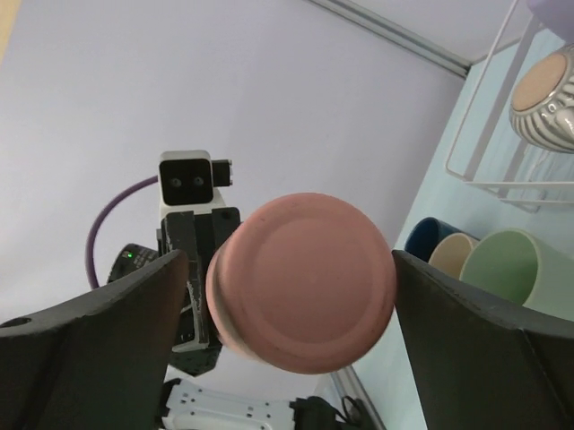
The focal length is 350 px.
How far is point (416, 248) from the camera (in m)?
0.551
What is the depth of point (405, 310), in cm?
12.9
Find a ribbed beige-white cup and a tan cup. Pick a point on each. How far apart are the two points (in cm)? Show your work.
Ribbed beige-white cup: at (543, 94), depth: about 32.9 cm
Tan cup: at (453, 255), depth: about 43.0 cm
Difference across the image: about 16.9 cm
Depth difference = 43.0 - 32.9 = 10.1 cm
Total distance = sqrt(difference across the image^2 + depth difference^2) = sqrt(16.9^2 + 10.1^2) = 19.7 cm
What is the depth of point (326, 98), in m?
0.802
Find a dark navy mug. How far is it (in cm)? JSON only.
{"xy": [430, 236], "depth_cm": 54.4}
